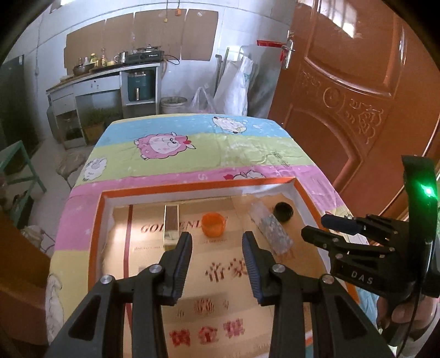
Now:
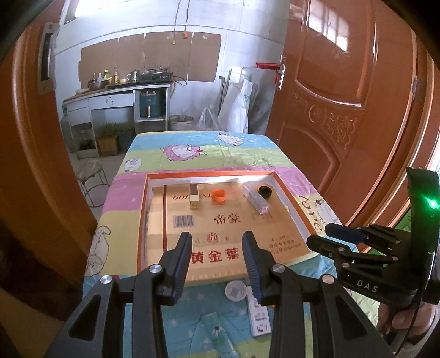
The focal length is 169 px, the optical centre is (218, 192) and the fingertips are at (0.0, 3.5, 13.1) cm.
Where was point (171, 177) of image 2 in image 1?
[138, 194]
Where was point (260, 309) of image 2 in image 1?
out of view
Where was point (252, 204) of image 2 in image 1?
[265, 237]
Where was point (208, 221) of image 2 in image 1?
[196, 276]
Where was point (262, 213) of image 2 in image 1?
[281, 253]
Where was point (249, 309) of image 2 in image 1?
out of view
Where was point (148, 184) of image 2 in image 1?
[105, 206]
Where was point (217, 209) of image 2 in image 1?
[211, 251]
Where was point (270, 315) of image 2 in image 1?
out of view
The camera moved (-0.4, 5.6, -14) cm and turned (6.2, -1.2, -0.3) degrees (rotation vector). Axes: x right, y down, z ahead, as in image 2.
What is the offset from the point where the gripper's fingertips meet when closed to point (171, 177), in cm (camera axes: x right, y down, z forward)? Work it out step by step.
In image 1: (138, 194)
Lens distortion: small
Corrected for the turn = (138, 194) rotated by (-6.2, 1.2, 0.3) degrees = (142, 212)
Parallax in y = 212 − 177 = 35 px
Pixels from centre = 212 − 192 = 20 px
Depth = (focal length × move down − pixels from centre × move ahead) ÷ parallax = (169 × 5.6 − 20 × (-14)) ÷ 35 = (946.4 − (-280)) ÷ 35 = 1226.4 ÷ 35 = 35.0 cm
Right of the camera ≈ -10.0 cm
Down from the camera ≈ -3.2 cm
From the fingertips = (right, down, depth) − fingertips = (-10.0, -3.2, 35.0) − (0.0, 3.5, 13.1) = (-10.0, -6.7, 21.9) cm
Would the fingertips close on that exact spot? no
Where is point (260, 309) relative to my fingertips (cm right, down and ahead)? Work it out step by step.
In image 1: out of view, so can't triangulate
Estimated depth ≈ 18.3 cm
Right of the camera ≈ 5.6 cm
Down from the camera ≈ 15.8 cm
From the fingertips = (right, down, depth) − fingertips = (5.6, 15.8, 18.3) − (0.0, 3.5, 13.1) = (5.6, 12.3, 5.2) cm
Would the fingertips close on that exact spot? no
